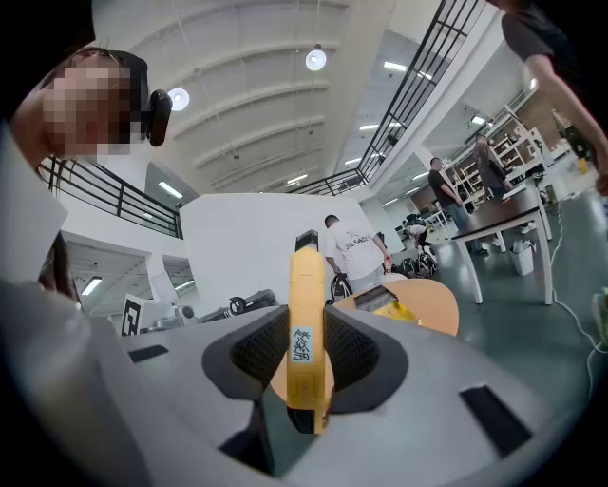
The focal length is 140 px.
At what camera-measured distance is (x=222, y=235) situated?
9.734 ft

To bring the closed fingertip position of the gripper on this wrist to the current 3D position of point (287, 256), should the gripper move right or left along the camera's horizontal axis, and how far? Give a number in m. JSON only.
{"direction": "left", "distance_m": 0.365}

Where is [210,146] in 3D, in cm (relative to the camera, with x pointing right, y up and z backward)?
(-360.3, 348.6, -428.5)

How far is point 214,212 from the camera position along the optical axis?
10.108ft

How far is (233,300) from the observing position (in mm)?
1246

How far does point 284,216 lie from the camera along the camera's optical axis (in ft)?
9.84

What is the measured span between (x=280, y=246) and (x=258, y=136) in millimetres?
4585

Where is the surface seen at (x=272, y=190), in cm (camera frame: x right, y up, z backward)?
(-187.5, 265.0, -765.7)

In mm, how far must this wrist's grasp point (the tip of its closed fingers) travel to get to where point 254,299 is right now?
2204

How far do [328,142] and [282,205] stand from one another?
15.987 feet

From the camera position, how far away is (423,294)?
717mm

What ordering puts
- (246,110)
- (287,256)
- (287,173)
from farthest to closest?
(287,173) → (246,110) → (287,256)

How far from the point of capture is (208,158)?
4597 mm

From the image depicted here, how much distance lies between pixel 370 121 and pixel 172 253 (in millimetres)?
8374

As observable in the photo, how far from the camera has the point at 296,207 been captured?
3.04 metres

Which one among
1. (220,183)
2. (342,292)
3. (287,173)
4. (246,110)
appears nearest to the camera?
(342,292)

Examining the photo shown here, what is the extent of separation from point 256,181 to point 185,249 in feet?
17.27

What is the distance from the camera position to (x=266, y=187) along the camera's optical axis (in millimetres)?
7415

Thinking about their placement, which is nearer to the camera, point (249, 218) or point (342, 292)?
point (342, 292)

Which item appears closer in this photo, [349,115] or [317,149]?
[349,115]

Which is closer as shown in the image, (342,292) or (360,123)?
(342,292)

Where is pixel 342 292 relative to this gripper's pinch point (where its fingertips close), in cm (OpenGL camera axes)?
(45.9, -61.7, -158.1)

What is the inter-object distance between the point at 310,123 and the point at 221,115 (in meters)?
3.27

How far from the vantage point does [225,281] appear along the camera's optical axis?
9.157ft

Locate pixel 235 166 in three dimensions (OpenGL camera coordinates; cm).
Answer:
(-318.1, 321.1, -569.8)

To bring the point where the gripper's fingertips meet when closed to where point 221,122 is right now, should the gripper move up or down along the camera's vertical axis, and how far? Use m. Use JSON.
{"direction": "up", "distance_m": 4.002}

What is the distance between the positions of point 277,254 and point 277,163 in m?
5.35
